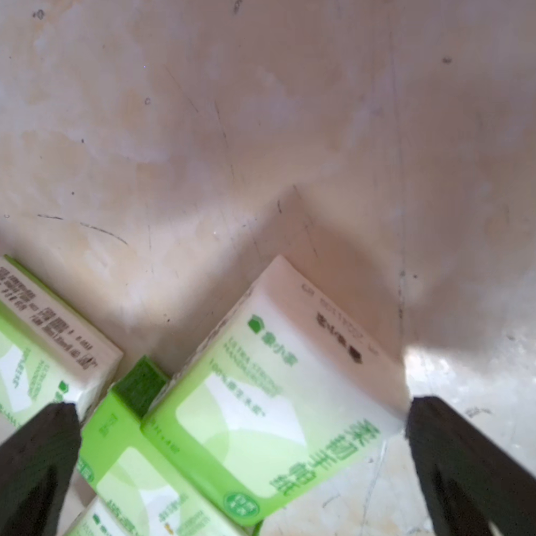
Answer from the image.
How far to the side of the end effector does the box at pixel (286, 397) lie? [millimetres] 14 to the right
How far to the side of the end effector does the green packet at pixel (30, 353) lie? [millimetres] 83 to the left
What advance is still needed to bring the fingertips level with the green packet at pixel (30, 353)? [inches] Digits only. 2
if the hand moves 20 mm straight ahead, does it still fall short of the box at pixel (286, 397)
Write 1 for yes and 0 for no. 0
